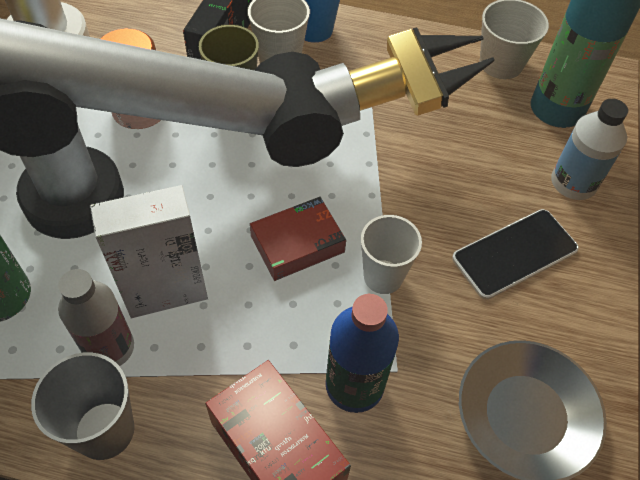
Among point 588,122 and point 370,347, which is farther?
point 588,122

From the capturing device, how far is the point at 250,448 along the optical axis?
65.1 cm

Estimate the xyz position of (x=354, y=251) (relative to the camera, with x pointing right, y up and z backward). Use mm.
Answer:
(41, -14, -841)

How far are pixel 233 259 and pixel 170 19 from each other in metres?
0.430

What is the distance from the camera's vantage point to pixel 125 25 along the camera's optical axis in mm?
1040

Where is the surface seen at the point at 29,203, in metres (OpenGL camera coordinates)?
(-0.336, 0.042, -0.821)

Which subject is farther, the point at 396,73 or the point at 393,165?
the point at 393,165

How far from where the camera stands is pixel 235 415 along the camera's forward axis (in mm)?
668

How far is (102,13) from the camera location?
3.453 feet

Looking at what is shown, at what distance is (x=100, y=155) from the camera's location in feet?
2.827

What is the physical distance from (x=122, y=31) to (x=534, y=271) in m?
0.575

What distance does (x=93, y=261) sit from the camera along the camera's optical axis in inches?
32.37

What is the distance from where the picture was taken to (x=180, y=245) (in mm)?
695

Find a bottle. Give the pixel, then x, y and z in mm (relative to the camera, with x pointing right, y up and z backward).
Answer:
(361, 354), at (37, -101, -626)

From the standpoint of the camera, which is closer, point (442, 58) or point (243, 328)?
point (243, 328)

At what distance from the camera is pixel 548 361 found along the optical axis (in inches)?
29.88

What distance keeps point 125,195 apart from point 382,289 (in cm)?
33.8

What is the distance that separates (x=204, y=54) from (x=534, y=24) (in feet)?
1.502
